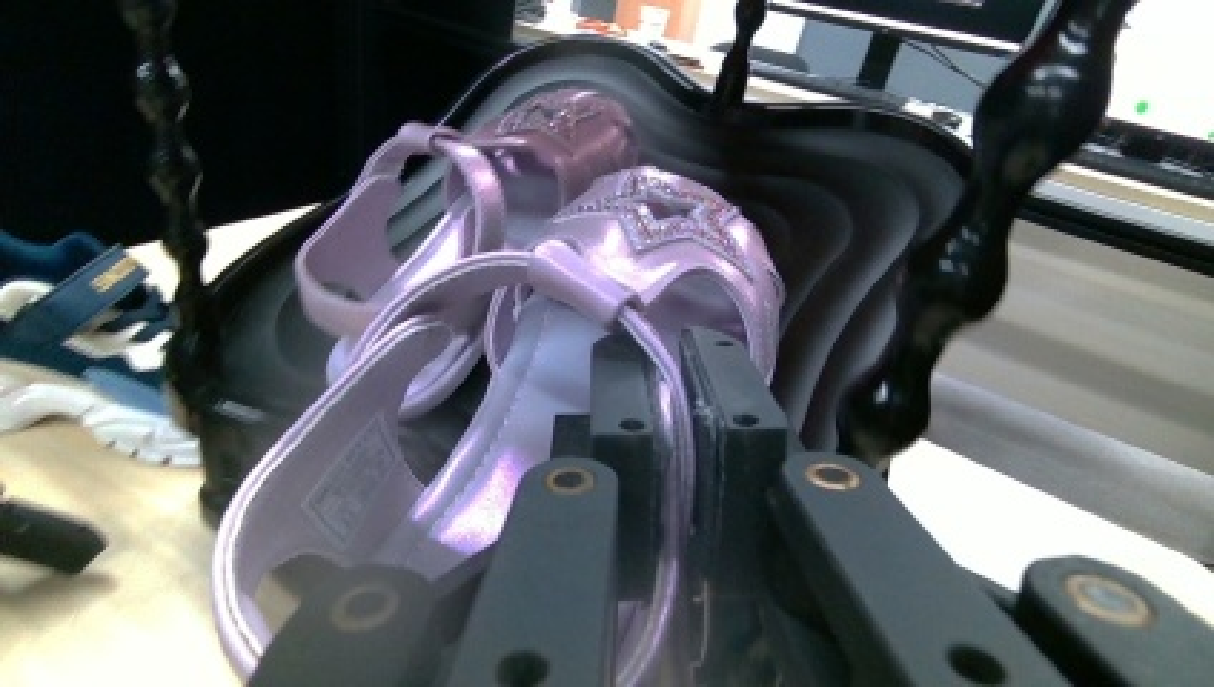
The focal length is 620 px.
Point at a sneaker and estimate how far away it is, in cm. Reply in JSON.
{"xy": [87, 319], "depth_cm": 30.1}
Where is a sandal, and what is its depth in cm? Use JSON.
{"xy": [528, 161], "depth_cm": 25.2}
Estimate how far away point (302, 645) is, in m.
0.052
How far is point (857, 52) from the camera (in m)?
1.646
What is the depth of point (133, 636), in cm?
25.2
